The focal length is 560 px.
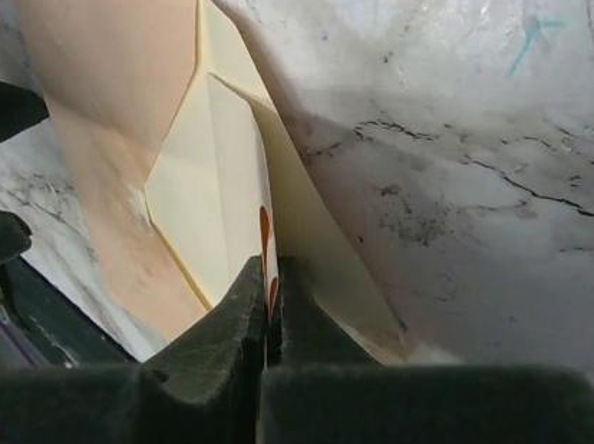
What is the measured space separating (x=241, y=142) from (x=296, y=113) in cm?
2.2

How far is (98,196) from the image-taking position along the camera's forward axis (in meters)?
0.237

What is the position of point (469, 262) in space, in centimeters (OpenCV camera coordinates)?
(3.6, 0.8, 11.8)

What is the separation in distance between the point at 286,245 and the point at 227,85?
45 millimetres

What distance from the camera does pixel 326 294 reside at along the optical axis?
154mm

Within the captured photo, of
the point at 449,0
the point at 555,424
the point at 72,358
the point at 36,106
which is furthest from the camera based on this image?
the point at 72,358

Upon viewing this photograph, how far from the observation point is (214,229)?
0.597 ft

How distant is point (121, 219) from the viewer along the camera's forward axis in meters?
0.231

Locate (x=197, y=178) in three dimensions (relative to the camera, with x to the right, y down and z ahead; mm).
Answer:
(-31, -14, 174)

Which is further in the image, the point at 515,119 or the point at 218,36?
the point at 218,36

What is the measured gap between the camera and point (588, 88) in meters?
0.084

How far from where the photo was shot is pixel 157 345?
0.924 feet

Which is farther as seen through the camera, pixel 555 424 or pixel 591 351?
pixel 591 351

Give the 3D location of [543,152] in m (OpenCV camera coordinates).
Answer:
(0.042, -0.012, 0.094)

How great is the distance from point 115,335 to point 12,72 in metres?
0.158

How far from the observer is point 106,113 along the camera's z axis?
0.638 ft

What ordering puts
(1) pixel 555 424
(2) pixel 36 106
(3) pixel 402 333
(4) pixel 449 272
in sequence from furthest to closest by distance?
(2) pixel 36 106 → (3) pixel 402 333 → (4) pixel 449 272 → (1) pixel 555 424

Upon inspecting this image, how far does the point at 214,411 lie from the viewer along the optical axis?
5.2 centimetres

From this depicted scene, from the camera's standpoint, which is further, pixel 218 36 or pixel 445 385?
pixel 218 36

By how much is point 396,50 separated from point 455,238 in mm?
41

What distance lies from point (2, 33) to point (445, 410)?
0.818 feet

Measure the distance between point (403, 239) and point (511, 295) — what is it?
26 mm

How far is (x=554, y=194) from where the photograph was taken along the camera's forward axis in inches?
3.81
